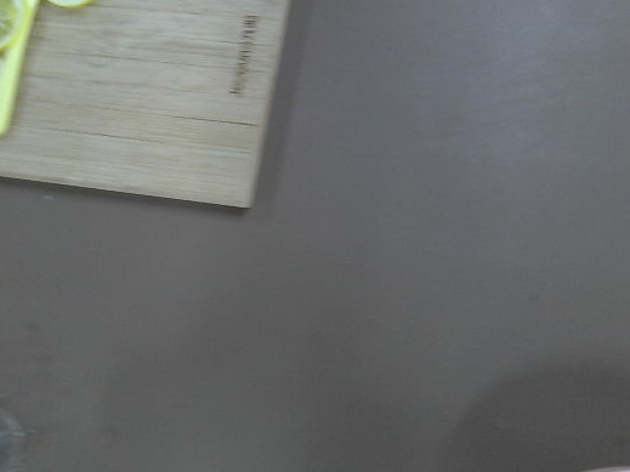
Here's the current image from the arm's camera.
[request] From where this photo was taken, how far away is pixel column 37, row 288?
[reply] I'd estimate 45.1 cm.
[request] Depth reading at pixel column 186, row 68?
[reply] It's 44.9 cm away.
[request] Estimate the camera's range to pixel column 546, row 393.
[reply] About 39.6 cm.
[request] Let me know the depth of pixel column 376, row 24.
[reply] Looks like 45.3 cm.
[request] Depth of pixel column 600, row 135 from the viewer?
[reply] 41.8 cm or so.
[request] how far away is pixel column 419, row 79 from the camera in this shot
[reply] It's about 44.1 cm away.
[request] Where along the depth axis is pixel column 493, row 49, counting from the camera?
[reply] The camera is 43.8 cm from pixel column 493, row 49.
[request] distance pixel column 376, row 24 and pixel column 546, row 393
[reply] About 31.1 cm apart.
